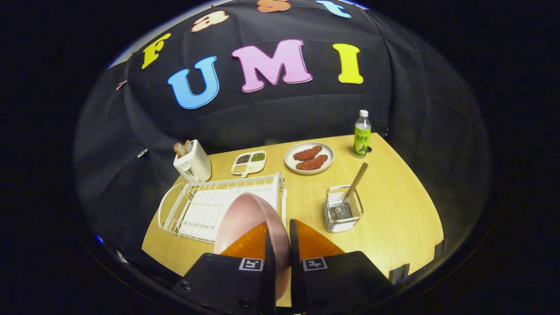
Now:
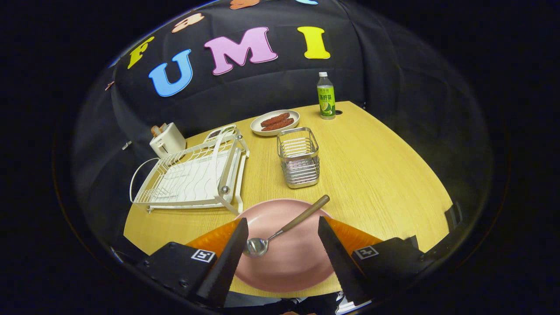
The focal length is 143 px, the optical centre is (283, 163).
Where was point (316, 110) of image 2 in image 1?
[347, 144]
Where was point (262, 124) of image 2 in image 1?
[295, 157]
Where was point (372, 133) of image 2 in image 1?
[397, 176]
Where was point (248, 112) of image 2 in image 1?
[277, 136]
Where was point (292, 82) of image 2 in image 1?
[323, 108]
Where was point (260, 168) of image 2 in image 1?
[300, 209]
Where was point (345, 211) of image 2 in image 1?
[369, 249]
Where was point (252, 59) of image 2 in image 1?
[285, 78]
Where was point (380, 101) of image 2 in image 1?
[402, 130]
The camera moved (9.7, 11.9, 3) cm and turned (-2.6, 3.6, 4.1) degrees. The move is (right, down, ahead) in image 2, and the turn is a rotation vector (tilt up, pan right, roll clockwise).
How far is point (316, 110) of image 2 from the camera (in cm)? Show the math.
Same point in image 1: (347, 144)
Lens distortion: too large to triangulate
Depth ≈ 60.9 cm
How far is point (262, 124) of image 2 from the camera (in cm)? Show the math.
Same point in image 1: (295, 157)
Lens distortion: too large to triangulate
Depth ≈ 55.2 cm
